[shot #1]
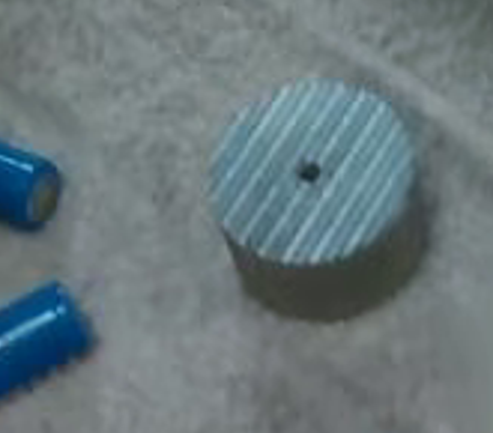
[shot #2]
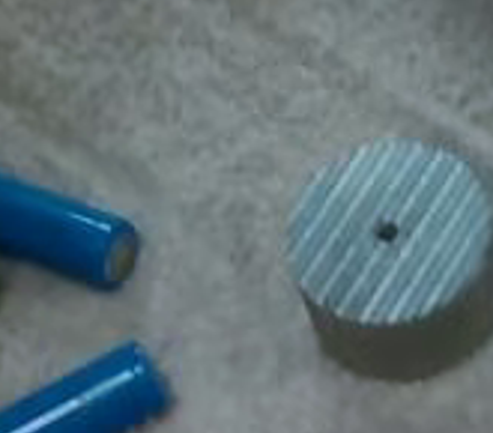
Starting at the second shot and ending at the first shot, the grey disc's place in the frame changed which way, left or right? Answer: left
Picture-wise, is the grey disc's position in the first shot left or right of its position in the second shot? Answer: left
